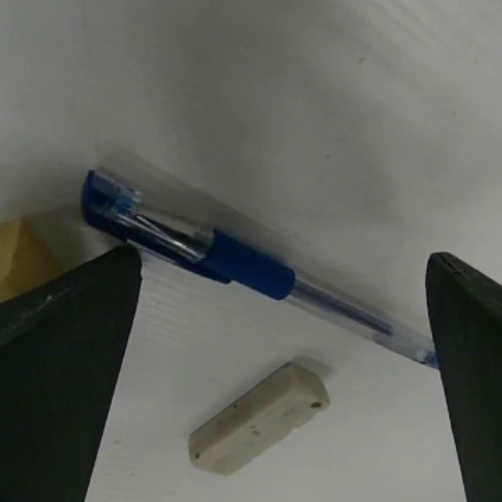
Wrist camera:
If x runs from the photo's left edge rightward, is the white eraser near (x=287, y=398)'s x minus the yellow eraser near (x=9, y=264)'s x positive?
yes
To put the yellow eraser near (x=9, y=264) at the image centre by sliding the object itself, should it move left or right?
right
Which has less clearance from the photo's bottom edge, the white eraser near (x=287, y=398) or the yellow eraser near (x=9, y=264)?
the white eraser
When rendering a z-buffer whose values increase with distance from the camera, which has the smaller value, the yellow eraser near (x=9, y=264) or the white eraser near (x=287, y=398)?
the yellow eraser
